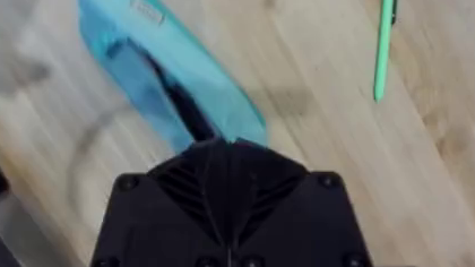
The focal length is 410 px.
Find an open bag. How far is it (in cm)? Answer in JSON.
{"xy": [166, 67], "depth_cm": 33.8}
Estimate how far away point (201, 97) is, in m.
0.342
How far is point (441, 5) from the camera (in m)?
0.445
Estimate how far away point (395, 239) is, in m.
0.473
